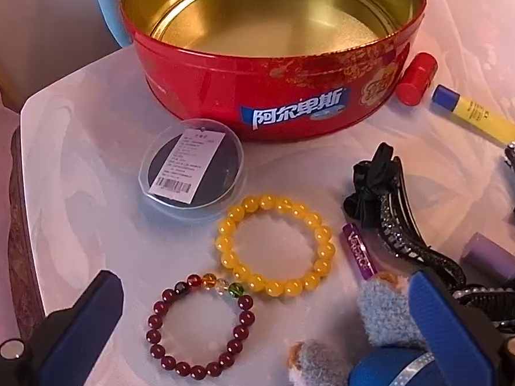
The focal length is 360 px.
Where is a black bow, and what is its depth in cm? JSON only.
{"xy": [372, 176], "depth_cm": 23.1}
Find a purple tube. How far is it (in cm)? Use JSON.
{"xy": [353, 241], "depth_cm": 22.8}
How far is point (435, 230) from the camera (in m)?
0.235
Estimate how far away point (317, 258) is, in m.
0.232
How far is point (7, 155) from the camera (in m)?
0.734
